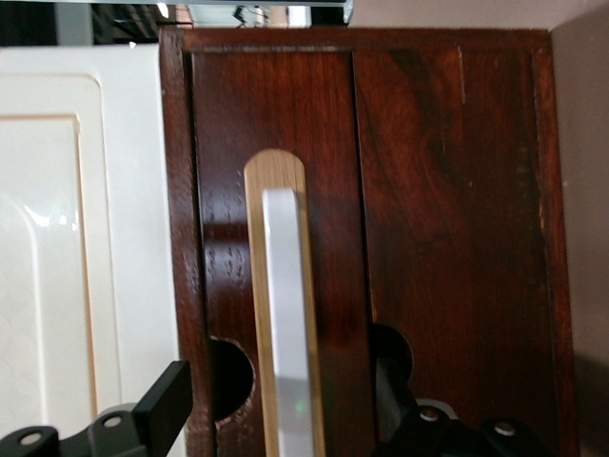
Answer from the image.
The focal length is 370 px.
Pick the nearer of the handle seen at column 286, row 325 and pixel column 544, row 300.
the handle seen at column 286, row 325
Between the handle seen at column 286, row 325 and pixel column 544, row 300, what's the distance? A rough figure will do. Write numbers in words.
fourteen centimetres
Guess how far pixel column 440, row 69 is from the lens. A rough figure will do. Write numbers in words.
nineteen centimetres
Range to pixel column 577, row 411? A rough figure will do. Write numbers in words.
twenty centimetres
Straight-line distance, pixel column 440, row 69 to pixel column 251, row 206? A rough figure will do. Write numbers in words.
twelve centimetres
Q: distance between pixel column 363, row 145 and pixel column 577, row 411? A rough figure will do. Write numbers in words.
eighteen centimetres
